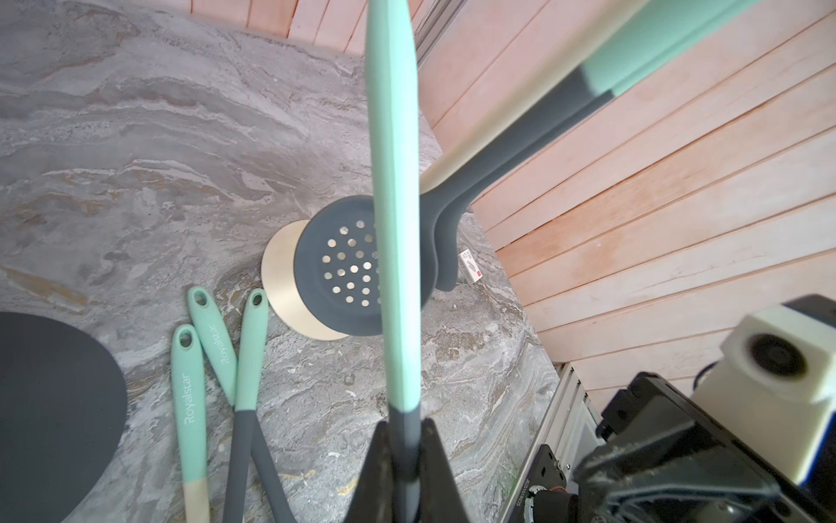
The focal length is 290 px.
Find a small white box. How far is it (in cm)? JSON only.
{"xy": [471, 271], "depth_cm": 51.6}
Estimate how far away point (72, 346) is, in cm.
20.4
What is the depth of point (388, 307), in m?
0.066
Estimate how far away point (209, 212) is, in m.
0.293
